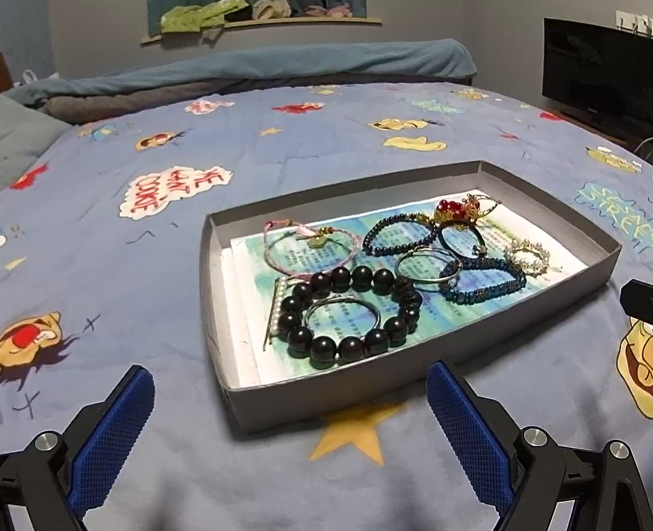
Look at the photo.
whats closer to the camera the spot at (18, 97) or the spot at (348, 152)
the spot at (348, 152)
Compare the blue bedspread at (66, 215) with the spot at (125, 154): which one is closer to the camera?
the blue bedspread at (66, 215)
Which one is less deep in the scene, the printed paper sheet at (449, 306) or the shallow grey box at (410, 366)?
the shallow grey box
depth from camera for the spot at (466, 123)
63.9 cm
Let me know the depth of the folded blanket at (268, 61).
105.9 cm
In the actual world, the folded blanket at (268, 61) is how far from the shallow grey box at (410, 366)?
120.6 cm
